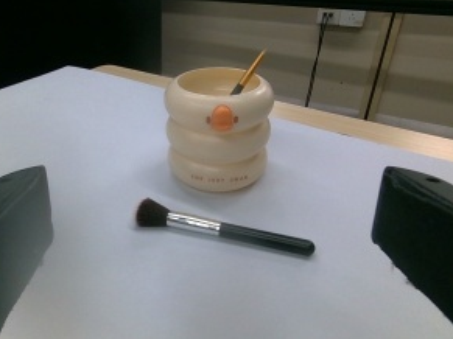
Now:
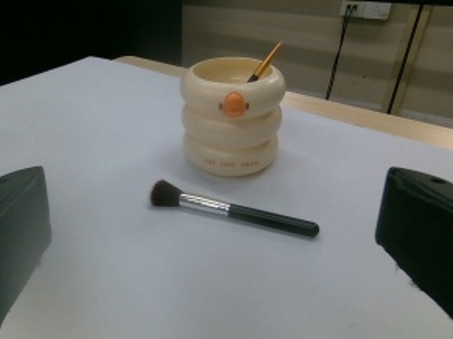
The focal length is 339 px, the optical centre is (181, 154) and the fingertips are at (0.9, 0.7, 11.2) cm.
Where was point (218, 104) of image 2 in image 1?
[206, 118]
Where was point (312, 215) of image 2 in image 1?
[305, 232]
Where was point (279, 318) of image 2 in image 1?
out of view
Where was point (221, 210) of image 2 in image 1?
[212, 230]
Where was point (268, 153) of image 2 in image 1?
[257, 166]
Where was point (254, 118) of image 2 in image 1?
[242, 132]
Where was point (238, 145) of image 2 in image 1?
[227, 159]
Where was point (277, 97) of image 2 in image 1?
[266, 109]
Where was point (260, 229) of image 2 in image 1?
[253, 249]
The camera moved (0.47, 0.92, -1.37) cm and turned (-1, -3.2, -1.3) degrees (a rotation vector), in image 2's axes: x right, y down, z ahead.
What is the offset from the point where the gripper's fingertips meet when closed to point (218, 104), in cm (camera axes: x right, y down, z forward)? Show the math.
Match in image 1: (206, 118)
Lens distortion: small, but the point shifts too little to triangulate reliably
Depth: about 29.9 cm
Right of the camera = (x - centre x) * depth / focal length = (218 - 181) * 29.9 / 339 = 3.3 cm
Down from the camera = (y - centre y) * depth / focal length = (104 - 154) * 29.9 / 339 = -4.4 cm
Offset = (right, down, depth) - fingertips = (3.3, -4.4, 29.9) - (0.9, 0.7, 11.2) = (2.4, -5.1, 18.7) cm
Between the fingers? no
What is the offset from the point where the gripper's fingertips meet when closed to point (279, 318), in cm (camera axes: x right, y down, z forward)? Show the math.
Match in image 1: out of view, so can't triangulate
Depth: about 21.8 cm
Right of the camera = (x - centre x) * depth / focal length = (279 - 181) * 21.8 / 339 = 6.3 cm
Down from the camera = (y - centre y) * depth / focal length = (318 - 154) * 21.8 / 339 = 10.5 cm
Offset = (right, down, depth) - fingertips = (6.3, 10.5, 21.8) - (0.9, 0.7, 11.2) = (5.4, 9.8, 10.6) cm
Between the fingers? no
